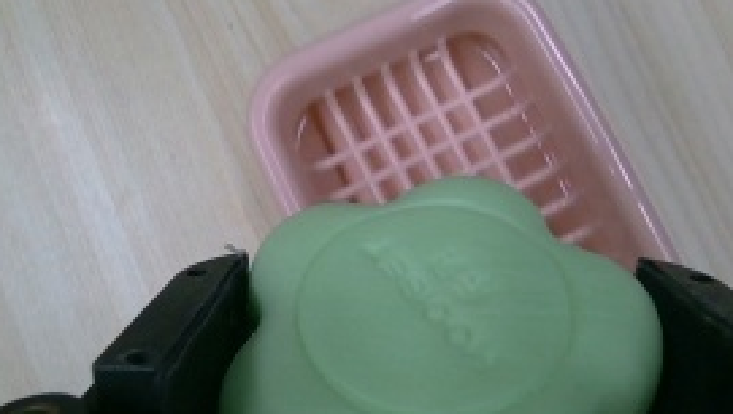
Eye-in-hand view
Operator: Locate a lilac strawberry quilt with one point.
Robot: Not in view.
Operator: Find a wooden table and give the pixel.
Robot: (12, 128)
